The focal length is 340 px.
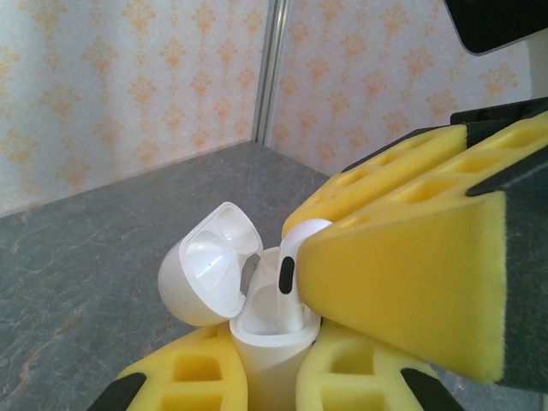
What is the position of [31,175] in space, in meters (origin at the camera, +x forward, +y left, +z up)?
(0.531, 0.380, 0.048)

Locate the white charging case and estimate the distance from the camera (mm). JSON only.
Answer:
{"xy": [272, 334], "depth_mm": 74}

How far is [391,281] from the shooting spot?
6.3cm

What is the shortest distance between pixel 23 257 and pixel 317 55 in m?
0.685

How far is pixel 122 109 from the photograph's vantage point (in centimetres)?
60.4

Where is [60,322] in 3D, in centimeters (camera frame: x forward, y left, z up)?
(37.9, 23.8, -13.2)

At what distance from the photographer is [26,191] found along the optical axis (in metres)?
0.535

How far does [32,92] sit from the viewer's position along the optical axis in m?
0.485

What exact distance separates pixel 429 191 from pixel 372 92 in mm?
716

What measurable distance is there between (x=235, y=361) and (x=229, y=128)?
2.703 ft

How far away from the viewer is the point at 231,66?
2.505ft

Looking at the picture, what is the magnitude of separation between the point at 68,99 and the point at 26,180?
14.3cm

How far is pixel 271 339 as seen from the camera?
0.231 feet

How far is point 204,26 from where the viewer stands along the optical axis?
66.2 cm

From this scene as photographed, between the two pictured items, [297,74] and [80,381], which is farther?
[297,74]

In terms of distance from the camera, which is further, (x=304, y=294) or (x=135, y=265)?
(x=135, y=265)

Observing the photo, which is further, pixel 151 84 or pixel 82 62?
pixel 151 84

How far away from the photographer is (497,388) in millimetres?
396
